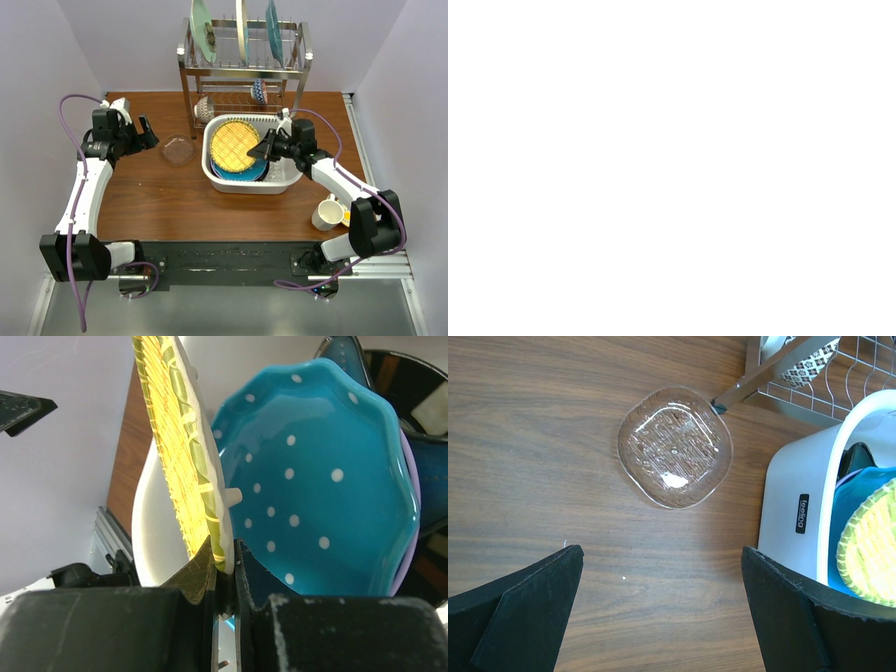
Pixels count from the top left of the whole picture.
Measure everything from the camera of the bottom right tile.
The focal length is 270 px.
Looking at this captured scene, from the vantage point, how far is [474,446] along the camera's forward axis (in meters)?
0.285

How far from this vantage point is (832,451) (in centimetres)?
26.5

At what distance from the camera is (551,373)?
30.9cm

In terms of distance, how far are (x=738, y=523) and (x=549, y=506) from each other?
0.253 meters

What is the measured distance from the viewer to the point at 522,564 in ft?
0.995

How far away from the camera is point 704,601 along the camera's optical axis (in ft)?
1.251

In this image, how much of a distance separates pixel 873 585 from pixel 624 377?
38.2 centimetres

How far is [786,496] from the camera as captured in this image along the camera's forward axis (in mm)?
344

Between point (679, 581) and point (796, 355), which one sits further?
point (679, 581)

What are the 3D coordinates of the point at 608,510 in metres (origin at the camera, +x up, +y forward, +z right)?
(-0.005, 0.334, -0.083)

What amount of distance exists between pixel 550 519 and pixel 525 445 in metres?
0.087

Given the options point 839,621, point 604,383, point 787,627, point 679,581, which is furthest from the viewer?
point 679,581

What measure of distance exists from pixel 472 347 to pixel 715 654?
1.560 ft

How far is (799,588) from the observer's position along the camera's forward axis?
0.086 meters

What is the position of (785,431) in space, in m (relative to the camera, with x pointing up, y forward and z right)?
(0.116, 0.421, 0.169)

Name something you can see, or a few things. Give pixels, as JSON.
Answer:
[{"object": "clear glass dish", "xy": [674, 446]}]

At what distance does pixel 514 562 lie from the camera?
301 mm

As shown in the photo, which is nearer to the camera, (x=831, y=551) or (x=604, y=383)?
(x=831, y=551)
